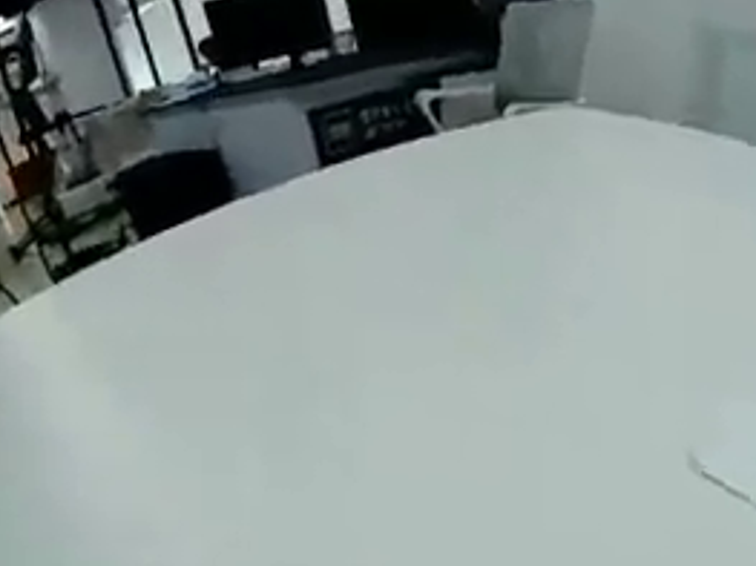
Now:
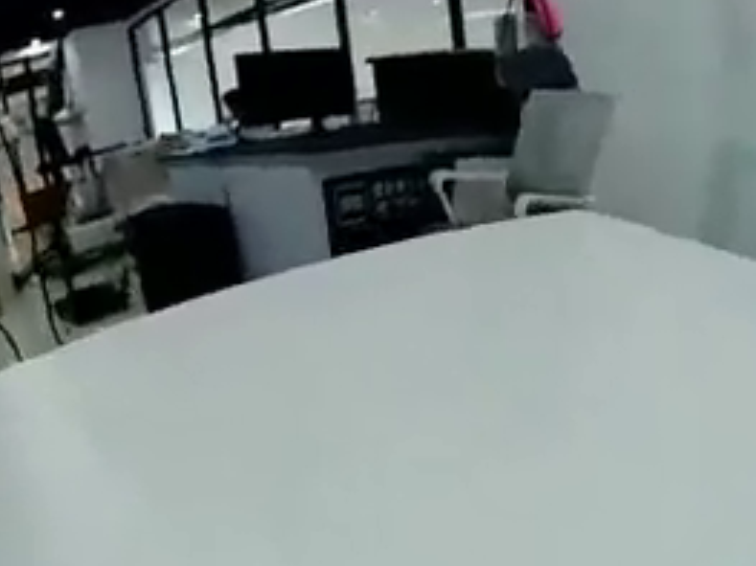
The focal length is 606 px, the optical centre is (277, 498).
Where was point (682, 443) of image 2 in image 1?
[687, 298]
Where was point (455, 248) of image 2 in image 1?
[444, 149]
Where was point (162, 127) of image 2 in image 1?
[140, 84]
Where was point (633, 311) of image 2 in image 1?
[627, 188]
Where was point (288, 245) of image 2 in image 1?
[281, 180]
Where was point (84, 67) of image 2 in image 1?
[53, 36]
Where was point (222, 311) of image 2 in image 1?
[214, 230]
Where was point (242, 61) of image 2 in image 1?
[212, 7]
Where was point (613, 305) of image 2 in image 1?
[606, 185]
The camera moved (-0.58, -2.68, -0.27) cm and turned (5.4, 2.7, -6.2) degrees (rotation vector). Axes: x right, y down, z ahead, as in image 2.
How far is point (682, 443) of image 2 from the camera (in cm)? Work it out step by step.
Match in image 1: (687, 298)
Lens distortion: too large to triangulate
Estimated depth ≈ 26.2 cm
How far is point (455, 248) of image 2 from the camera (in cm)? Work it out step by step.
Match in image 1: (444, 149)
Lens distortion: too large to triangulate
Estimated depth ≈ 57.3 cm
